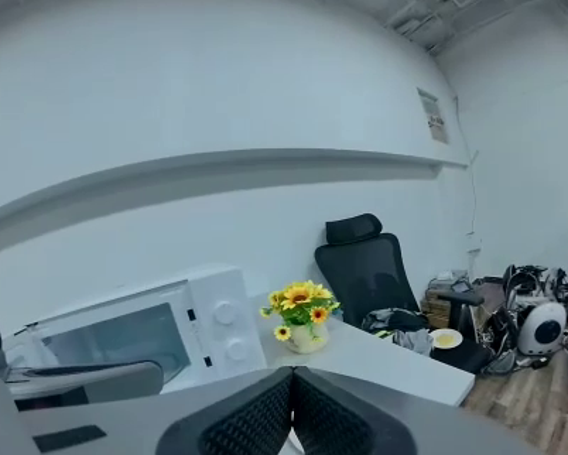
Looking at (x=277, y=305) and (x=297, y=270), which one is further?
(x=297, y=270)

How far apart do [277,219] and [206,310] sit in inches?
34.00

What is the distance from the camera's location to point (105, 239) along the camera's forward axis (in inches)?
32.68

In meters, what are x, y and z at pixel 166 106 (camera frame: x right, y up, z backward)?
(-0.535, 0.562, -0.873)

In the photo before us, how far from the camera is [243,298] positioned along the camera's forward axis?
0.37 metres

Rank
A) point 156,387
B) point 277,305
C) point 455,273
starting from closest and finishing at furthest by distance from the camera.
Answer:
point 156,387
point 277,305
point 455,273

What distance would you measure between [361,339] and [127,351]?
0.66 meters

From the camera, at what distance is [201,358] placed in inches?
14.02

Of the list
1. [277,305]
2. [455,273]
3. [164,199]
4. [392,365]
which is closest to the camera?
[392,365]

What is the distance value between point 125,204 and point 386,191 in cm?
167.4

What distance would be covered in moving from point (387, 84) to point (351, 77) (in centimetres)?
42.7

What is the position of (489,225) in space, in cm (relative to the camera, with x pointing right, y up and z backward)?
(231.2, 10.7, -184.0)

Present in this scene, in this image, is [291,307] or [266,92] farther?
[266,92]

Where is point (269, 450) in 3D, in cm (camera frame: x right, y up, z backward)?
(-0.8, -9.6, -6.4)

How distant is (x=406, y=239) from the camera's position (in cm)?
160.1

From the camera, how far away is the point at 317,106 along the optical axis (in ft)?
3.94

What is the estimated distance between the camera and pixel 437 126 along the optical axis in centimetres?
178.6

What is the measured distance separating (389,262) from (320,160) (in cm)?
75.3

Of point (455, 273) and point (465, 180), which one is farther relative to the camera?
point (465, 180)

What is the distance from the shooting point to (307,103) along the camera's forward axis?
117.5 centimetres

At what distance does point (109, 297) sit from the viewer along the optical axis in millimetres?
306

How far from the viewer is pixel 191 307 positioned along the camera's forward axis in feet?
1.19

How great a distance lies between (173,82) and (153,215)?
2.101ft
